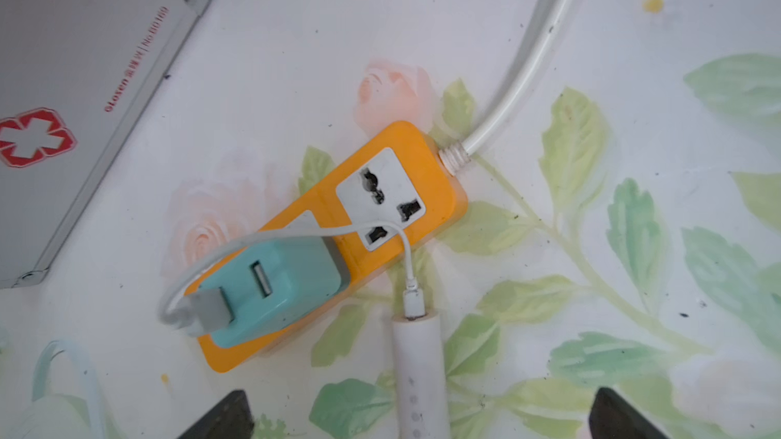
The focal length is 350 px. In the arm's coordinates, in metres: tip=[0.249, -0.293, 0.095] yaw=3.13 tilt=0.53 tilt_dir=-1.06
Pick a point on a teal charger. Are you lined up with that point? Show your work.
Teal charger: at (285, 275)
Where the gripper would land: (473, 317)
Offset right in the picture ≈ -0.056 m
Offset up in the picture ≈ 0.030 m
Picture right, in the arm's axes = (cos(yaw), sin(yaw)) = (cos(3.13), sin(3.13)) = (-1.000, 0.012)
Picture up, in the arm's axes = (-sin(yaw), cos(yaw)) = (-0.012, -1.000)
Move = offset right × picture right + offset up × picture up = -0.056 × (-1.000, 0.012) + 0.030 × (-0.012, -1.000) = (0.056, -0.031) m
New position = tip + move = (0.249, -0.293) + (0.056, -0.031) = (0.305, -0.324) m
Length of the move = √(0.056² + (-0.031)²) = 0.064 m
Lined up (within 0.02 m)? 0.064 ≥ 0.02, so no
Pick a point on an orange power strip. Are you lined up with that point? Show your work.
Orange power strip: at (412, 146)
Where the gripper would land: (473, 317)
Offset right in the picture ≈ -0.022 m
Offset up in the picture ≈ 0.079 m
Picture right, in the arm's axes = (cos(yaw), sin(yaw)) = (cos(3.13), sin(3.13)) = (-1.000, 0.012)
Picture up, in the arm's axes = (-sin(yaw), cos(yaw)) = (-0.012, -1.000)
Move = offset right × picture right + offset up × picture up = -0.022 × (-1.000, 0.012) + 0.079 × (-0.012, -1.000) = (0.021, -0.079) m
New position = tip + move = (0.249, -0.293) + (0.021, -0.079) = (0.270, -0.372) m
Length of the move = √(0.021² + (-0.079)²) = 0.082 m
Lined up (within 0.02 m)? 0.082 ≥ 0.02, so no
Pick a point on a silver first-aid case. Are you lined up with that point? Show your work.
Silver first-aid case: at (72, 6)
Where the gripper would land: (473, 317)
Offset right in the picture ≈ -0.198 m
Offset up in the picture ≈ 0.151 m
Picture right, in the arm's axes = (cos(yaw), sin(yaw)) = (cos(3.13), sin(3.13)) = (-1.000, 0.012)
Picture up, in the arm's axes = (-sin(yaw), cos(yaw)) = (-0.012, -1.000)
Move = offset right × picture right + offset up × picture up = -0.198 × (-1.000, 0.012) + 0.151 × (-0.012, -1.000) = (0.196, -0.153) m
New position = tip + move = (0.249, -0.293) + (0.196, -0.153) = (0.445, -0.446) m
Length of the move = √(0.196² + (-0.153)²) = 0.249 m
Lined up (within 0.02 m)? 0.249 ≥ 0.02, so no
